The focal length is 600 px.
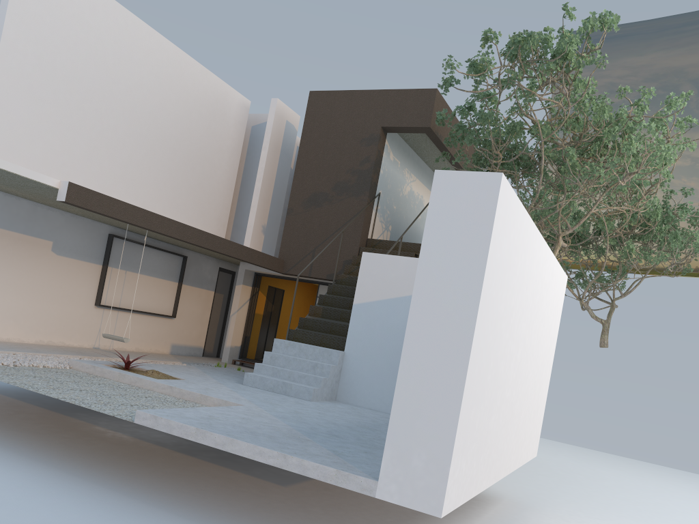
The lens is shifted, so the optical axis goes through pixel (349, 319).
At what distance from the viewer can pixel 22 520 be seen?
4320 mm

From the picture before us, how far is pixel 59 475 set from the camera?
547cm

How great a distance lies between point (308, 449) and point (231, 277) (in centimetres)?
951

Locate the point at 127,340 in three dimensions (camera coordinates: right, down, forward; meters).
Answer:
(-3.35, 0.33, 9.08)

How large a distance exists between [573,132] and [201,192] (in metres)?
7.28

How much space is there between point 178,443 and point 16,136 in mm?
5214

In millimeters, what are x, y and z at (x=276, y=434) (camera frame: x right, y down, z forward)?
(-638, 1019, 5291)

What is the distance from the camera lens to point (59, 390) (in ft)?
20.1

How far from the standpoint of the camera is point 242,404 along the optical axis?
677 cm

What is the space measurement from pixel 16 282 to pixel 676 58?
21.0m

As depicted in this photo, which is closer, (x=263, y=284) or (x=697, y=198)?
(x=263, y=284)

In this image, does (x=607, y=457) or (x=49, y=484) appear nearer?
(x=49, y=484)

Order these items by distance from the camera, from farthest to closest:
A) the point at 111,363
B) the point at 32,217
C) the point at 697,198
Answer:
the point at 697,198 > the point at 32,217 > the point at 111,363

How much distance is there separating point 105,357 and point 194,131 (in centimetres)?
507

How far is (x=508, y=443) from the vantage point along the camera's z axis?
229 inches

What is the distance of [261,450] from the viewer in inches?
184

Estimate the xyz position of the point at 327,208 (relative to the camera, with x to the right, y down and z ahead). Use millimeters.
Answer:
(-434, -2164, 11795)

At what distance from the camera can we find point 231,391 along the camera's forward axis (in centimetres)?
768

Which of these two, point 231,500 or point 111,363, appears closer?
point 231,500

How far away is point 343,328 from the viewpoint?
9.44 metres

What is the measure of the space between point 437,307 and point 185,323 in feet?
30.9

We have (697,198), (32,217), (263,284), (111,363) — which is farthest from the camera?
(697,198)

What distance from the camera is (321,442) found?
17.5 feet
